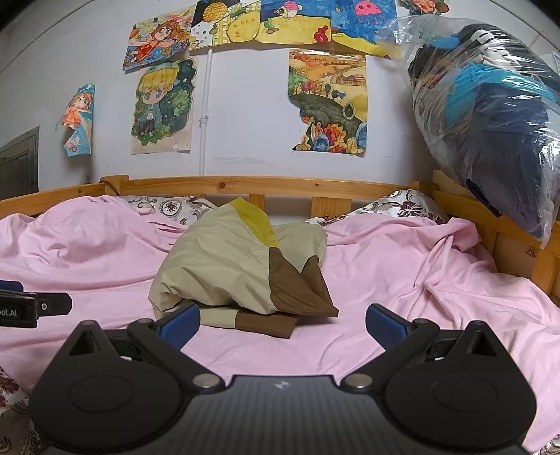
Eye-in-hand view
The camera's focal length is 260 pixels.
point (343, 304) depth (from camera) - 0.408 meters
straight-line distance point (183, 278) to point (445, 253) - 0.430 meters
point (116, 293) depth estimate - 0.393 meters
farther of point (458, 139) and point (187, 98) - point (187, 98)
point (445, 253) observed depth - 0.397 meters
camera-to-point (247, 344) distance - 0.319 meters
point (183, 278) depth - 0.338 meters
